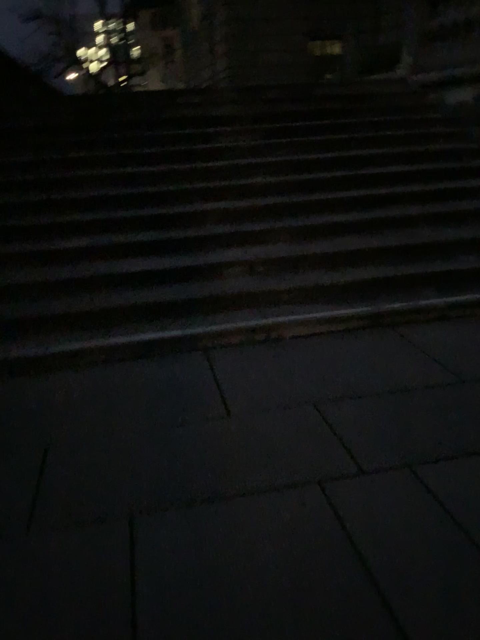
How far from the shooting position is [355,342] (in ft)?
11.4

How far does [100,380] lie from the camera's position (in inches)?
119

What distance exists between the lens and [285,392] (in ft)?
9.28

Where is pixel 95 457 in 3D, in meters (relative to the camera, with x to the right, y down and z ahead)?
(-0.62, 0.63, 2.29)

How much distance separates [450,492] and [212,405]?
1185mm

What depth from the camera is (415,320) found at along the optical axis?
374cm

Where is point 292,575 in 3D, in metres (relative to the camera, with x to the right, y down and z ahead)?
(0.17, 0.83, 1.68)

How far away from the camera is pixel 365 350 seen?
11.0 feet

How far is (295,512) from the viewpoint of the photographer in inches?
76.5

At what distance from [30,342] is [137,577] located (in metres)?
2.04

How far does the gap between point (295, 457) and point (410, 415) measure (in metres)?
0.67

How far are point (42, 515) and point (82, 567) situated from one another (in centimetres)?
33

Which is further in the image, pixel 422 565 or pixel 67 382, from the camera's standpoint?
pixel 67 382

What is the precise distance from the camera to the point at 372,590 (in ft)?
5.30

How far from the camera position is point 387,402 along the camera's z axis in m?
2.68

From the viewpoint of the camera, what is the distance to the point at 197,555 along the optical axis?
1.76 metres

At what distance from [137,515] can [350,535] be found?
30.2 inches

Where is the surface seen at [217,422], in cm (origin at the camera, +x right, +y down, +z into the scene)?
(-10, 53, 255)

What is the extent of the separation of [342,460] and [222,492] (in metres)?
0.54
